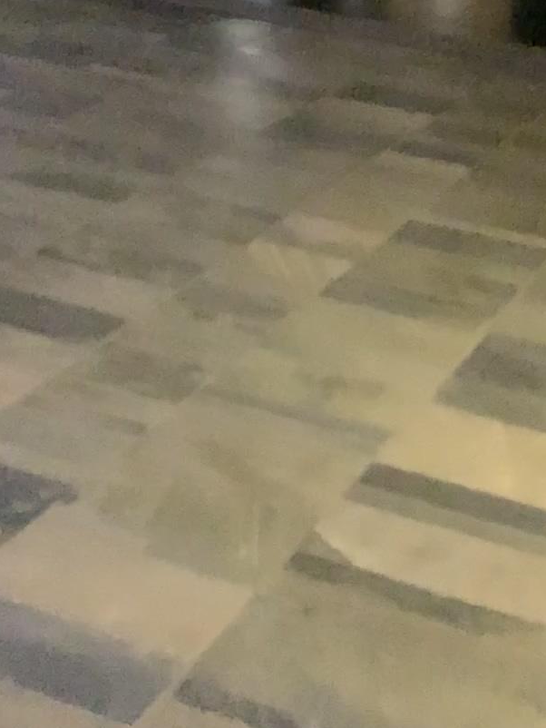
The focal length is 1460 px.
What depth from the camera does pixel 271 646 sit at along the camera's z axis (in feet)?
7.88

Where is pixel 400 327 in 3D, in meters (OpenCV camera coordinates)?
(0.31, -0.09, 3.58)

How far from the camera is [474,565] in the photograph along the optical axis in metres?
2.65

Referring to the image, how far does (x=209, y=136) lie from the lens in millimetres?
4878

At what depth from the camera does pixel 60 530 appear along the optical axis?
2673 mm

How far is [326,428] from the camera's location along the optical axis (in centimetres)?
309

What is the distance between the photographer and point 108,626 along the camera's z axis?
2.42 m

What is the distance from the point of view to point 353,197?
4.40 m

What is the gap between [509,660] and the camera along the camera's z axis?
7.88 ft

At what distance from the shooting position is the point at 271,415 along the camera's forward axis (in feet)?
10.3
